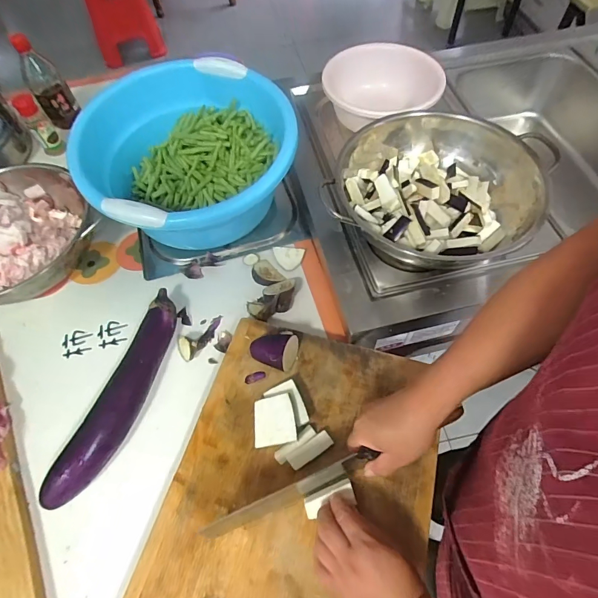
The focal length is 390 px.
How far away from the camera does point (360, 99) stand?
0.90 m

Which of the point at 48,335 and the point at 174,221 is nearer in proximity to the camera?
the point at 174,221

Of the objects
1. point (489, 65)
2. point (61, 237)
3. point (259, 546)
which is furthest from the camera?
point (489, 65)

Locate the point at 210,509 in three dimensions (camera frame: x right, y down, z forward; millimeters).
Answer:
(-111, 266, 490)

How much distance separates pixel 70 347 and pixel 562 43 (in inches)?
53.85

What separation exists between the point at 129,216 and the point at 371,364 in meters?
0.41

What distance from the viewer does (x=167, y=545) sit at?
1.539 feet

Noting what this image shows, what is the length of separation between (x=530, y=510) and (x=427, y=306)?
0.42 meters

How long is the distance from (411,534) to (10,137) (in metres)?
1.05

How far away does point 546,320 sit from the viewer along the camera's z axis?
346mm

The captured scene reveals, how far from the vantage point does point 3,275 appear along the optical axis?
66.8cm

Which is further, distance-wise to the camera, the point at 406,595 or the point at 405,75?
the point at 405,75

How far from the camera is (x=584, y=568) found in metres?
0.15

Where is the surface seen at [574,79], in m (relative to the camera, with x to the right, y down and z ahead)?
(0.736, -0.586, 1.036)

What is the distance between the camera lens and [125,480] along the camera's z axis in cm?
54.8

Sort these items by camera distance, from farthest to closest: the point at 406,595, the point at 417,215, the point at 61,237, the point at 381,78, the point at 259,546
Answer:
the point at 381,78 > the point at 61,237 > the point at 417,215 > the point at 259,546 > the point at 406,595

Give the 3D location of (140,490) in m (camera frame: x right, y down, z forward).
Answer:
(-0.224, 0.271, 0.548)

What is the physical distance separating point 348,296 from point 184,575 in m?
0.42

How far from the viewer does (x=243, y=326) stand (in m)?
0.62

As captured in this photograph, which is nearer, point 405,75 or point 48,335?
point 48,335

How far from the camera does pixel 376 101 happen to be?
90.9cm

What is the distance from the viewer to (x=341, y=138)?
82.6 centimetres

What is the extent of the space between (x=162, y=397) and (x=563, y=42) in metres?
1.30
